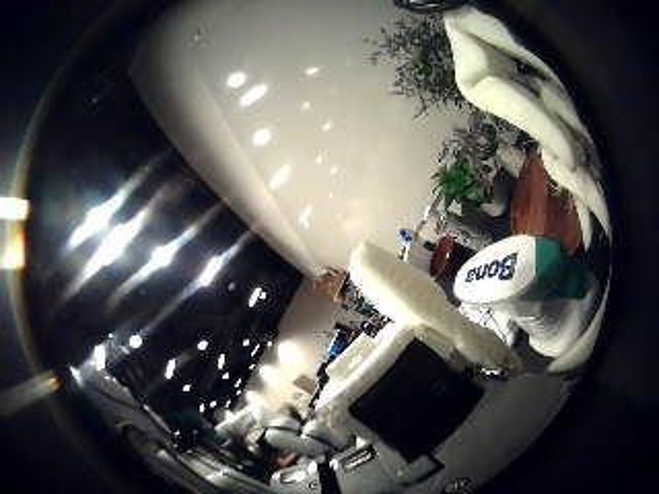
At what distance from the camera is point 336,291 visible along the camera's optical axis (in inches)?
102.35

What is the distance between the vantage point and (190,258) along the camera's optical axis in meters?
2.590

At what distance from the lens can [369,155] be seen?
0.711 metres

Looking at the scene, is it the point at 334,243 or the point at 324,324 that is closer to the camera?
the point at 334,243

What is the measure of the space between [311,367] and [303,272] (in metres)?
3.514

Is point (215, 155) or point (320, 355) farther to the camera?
point (320, 355)

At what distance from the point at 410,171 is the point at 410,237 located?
1.068 feet

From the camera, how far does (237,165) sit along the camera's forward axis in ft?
5.453

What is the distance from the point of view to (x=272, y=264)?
16.007 ft

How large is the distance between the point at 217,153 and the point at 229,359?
5.789 m

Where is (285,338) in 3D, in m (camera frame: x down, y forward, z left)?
(3.655, 5.384, 1.617)

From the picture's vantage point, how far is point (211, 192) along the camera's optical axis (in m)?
2.677

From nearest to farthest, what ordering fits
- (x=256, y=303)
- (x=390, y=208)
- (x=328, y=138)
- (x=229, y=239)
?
(x=328, y=138) → (x=390, y=208) → (x=229, y=239) → (x=256, y=303)

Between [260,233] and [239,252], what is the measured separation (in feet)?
2.395

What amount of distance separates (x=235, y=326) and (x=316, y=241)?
13.609ft

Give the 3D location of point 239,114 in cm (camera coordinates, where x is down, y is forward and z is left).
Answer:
(-81.0, 71.6, 54.6)

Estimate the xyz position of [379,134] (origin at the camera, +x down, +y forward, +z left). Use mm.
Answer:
(-481, 588, -232)

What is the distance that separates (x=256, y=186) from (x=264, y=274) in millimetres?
3405

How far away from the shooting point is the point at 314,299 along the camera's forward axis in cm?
585.1

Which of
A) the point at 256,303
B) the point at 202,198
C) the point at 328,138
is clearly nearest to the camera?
the point at 328,138

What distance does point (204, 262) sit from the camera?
2917 mm

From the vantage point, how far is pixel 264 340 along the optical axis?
5183 mm

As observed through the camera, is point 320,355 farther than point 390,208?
Yes
